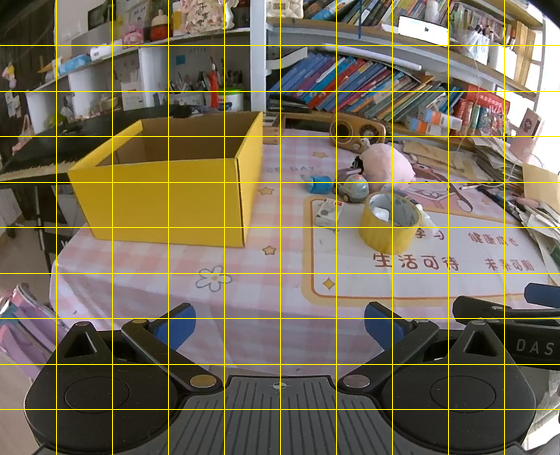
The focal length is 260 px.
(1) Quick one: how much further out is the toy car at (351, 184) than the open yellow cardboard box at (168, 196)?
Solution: The toy car at (351, 184) is farther from the camera than the open yellow cardboard box at (168, 196) by 0.121m.
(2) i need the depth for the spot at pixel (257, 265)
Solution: The spot at pixel (257, 265) sits 0.302m from the camera.
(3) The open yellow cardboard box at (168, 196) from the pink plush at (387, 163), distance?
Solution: Measured in 3D, the distance from the open yellow cardboard box at (168, 196) to the pink plush at (387, 163) is 0.328m.
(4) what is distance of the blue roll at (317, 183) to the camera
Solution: The z-distance from the camera to the blue roll at (317, 183) is 0.415m.
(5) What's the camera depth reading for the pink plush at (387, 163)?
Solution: The pink plush at (387, 163) sits 0.386m from the camera.
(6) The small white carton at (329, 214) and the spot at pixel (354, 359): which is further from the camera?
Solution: Given the small white carton at (329, 214) and the spot at pixel (354, 359), the farther one from the lens is the small white carton at (329, 214).
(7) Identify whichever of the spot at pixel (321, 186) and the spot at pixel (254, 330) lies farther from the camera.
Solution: In terms of distance to the camera, between the spot at pixel (321, 186) and the spot at pixel (254, 330) the larger belongs to the spot at pixel (321, 186).
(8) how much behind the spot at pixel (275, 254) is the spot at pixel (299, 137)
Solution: The spot at pixel (299, 137) is more remote from the camera than the spot at pixel (275, 254) by 0.327m.
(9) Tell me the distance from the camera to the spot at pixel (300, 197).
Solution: Looking through the camera, the spot at pixel (300, 197) is about 0.415m away.
